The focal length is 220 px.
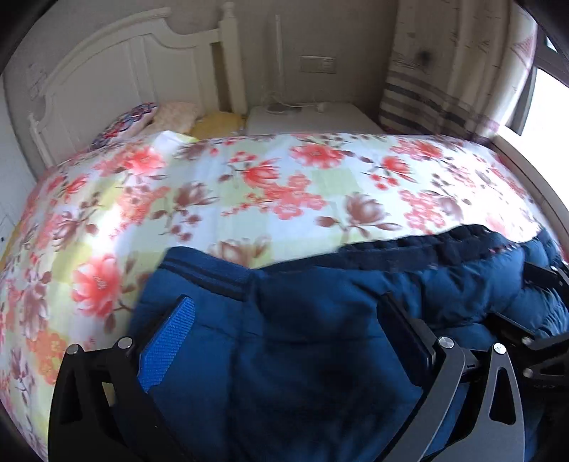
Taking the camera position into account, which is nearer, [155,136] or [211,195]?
[211,195]

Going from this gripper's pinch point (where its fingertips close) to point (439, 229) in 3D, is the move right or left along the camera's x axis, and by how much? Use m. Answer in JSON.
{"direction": "right", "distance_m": 0.176}

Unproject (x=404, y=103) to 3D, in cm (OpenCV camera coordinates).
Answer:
(45.8, -51.0, 65.1)

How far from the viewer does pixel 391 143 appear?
33.1 cm

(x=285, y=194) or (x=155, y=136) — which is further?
(x=155, y=136)

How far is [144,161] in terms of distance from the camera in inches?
11.00

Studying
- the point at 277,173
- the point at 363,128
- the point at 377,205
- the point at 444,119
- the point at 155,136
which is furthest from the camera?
the point at 363,128

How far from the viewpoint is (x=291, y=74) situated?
820mm

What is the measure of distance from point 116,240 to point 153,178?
116mm

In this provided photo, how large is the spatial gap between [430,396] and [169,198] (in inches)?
11.72

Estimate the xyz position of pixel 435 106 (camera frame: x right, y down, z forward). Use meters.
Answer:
(0.549, -0.473, 0.563)

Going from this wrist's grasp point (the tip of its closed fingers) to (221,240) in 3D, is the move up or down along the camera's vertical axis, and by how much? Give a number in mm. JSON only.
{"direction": "up", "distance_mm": 29}

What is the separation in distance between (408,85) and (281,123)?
529 millimetres

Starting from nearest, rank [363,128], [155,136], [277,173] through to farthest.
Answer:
[277,173] < [155,136] < [363,128]

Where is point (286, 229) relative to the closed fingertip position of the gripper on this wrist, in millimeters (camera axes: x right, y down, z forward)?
(1, -40, 82)

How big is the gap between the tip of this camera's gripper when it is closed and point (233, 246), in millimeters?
89

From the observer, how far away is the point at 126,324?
0.148 metres

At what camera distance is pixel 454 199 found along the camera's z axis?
240mm

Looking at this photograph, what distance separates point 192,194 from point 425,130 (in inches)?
33.69

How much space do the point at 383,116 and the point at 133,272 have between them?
3.158 feet

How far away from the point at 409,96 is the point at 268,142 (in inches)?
27.53

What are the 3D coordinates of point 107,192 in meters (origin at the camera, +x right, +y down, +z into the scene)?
(-0.238, -0.056, 0.218)

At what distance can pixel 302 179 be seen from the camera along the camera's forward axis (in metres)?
0.261

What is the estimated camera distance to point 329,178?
0.261m

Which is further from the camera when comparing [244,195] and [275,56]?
[275,56]

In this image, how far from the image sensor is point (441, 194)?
9.68 inches

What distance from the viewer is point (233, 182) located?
26.2 cm
